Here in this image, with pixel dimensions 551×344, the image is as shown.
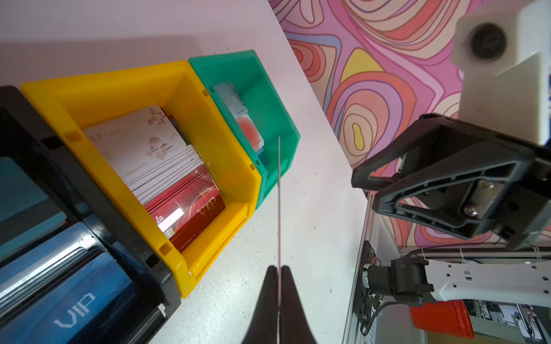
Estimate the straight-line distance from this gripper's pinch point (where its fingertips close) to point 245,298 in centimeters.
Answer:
20.5

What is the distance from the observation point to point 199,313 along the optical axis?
216 mm

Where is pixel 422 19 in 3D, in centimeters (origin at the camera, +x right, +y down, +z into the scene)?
(34.2, -33.0, 45.3)

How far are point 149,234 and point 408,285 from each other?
0.495m

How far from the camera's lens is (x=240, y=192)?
245 millimetres

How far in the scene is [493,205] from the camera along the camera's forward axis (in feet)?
0.425

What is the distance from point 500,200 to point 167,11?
426 mm

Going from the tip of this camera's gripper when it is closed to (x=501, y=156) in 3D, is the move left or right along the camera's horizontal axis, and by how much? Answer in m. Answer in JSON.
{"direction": "right", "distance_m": 0.134}

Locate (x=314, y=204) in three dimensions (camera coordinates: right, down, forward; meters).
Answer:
(0.085, 0.075, 0.438)

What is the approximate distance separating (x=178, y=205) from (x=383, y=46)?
0.598 meters

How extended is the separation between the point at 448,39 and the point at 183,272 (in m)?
0.663

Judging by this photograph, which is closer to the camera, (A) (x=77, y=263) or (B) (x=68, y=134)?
(B) (x=68, y=134)

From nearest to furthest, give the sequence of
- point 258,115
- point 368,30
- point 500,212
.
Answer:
1. point 500,212
2. point 258,115
3. point 368,30

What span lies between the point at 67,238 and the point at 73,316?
0.173 ft

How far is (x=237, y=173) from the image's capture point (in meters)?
0.231

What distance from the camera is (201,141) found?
232 mm

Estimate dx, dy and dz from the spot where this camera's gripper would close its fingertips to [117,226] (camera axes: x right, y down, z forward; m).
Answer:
(-0.103, -0.016, 0.031)

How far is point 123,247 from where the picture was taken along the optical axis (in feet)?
0.417

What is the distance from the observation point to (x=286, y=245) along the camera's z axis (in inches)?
13.45

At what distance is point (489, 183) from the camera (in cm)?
12.2

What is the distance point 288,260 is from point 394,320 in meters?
0.498

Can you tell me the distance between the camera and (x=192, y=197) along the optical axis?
0.226 m

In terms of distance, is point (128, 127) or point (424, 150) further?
point (128, 127)

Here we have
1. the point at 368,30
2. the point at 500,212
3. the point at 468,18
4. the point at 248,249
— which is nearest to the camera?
the point at 468,18

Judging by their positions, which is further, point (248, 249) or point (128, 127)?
point (248, 249)

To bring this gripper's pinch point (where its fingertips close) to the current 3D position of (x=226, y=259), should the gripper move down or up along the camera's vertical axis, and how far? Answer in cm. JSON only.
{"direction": "down", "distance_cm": 6.0}

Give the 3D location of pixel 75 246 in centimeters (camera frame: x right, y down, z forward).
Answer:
(-15.5, 5.6, 14.8)
